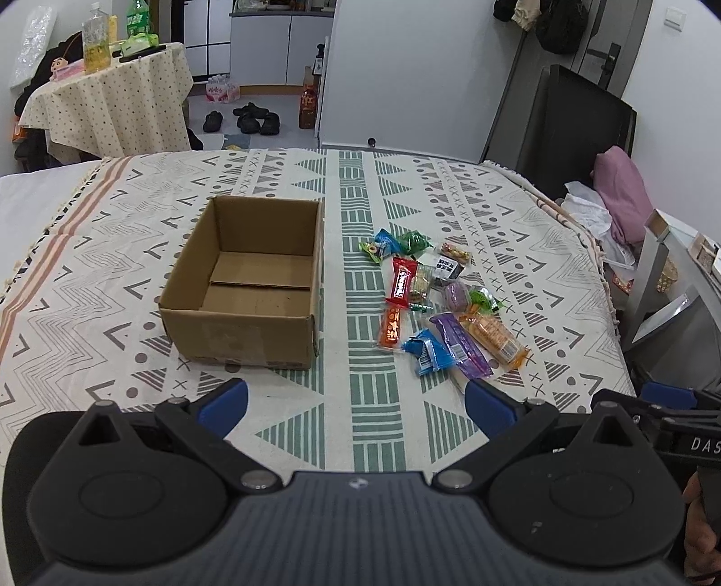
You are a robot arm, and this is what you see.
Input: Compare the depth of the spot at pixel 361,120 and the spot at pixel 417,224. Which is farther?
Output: the spot at pixel 361,120
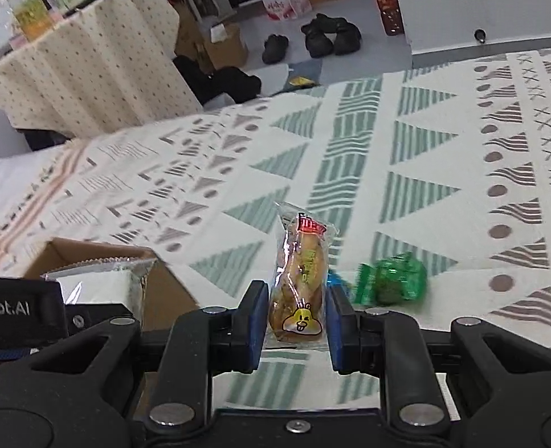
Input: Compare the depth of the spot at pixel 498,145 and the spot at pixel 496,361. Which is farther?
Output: the spot at pixel 498,145
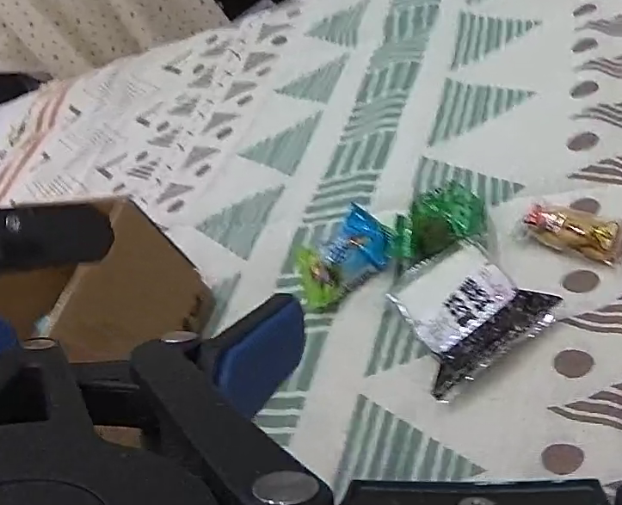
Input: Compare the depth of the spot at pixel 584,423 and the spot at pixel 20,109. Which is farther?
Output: the spot at pixel 20,109
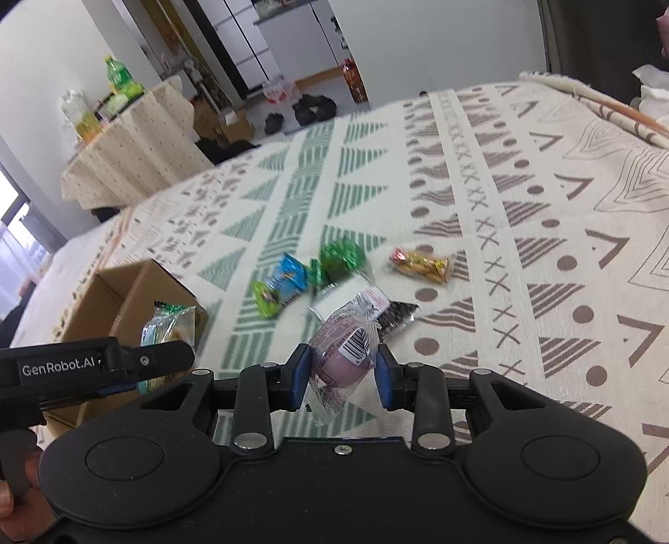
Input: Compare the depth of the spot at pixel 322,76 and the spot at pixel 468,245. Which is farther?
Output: the spot at pixel 322,76
